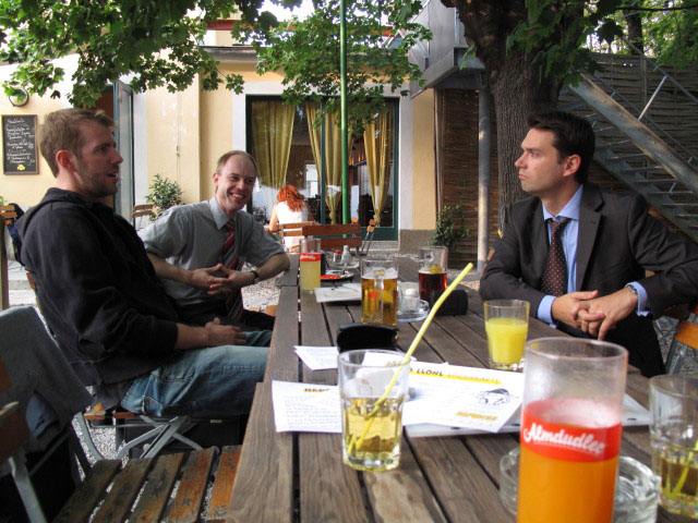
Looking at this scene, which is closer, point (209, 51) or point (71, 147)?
point (71, 147)

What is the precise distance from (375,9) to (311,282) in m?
6.09

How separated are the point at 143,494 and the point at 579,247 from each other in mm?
1953

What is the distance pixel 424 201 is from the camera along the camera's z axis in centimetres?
1022

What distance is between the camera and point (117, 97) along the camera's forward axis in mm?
9305

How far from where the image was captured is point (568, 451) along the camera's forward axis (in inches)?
25.3

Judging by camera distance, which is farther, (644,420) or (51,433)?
(51,433)

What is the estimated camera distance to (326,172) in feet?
34.7

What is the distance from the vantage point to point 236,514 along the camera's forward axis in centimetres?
81

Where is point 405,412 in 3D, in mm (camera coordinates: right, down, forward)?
(113, 305, 1141)

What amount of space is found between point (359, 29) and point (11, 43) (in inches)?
170

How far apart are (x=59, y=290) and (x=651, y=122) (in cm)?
773

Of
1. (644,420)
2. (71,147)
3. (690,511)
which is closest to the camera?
(690,511)

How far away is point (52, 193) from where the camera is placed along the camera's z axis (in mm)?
2100

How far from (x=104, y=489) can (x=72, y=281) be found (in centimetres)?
70

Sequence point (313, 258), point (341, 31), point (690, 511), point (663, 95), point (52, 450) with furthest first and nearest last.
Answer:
1. point (663, 95)
2. point (341, 31)
3. point (313, 258)
4. point (52, 450)
5. point (690, 511)

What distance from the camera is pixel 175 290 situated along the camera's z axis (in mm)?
3121

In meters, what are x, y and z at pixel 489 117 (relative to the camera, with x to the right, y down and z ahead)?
(2.11, -2.18, 8.51)

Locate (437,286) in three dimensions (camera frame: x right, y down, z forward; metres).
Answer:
(0.36, 0.10, 2.26)

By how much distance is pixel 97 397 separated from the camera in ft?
6.91

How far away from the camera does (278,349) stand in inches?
65.3

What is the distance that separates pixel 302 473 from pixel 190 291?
237 cm

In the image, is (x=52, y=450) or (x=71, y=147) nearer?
(x=52, y=450)
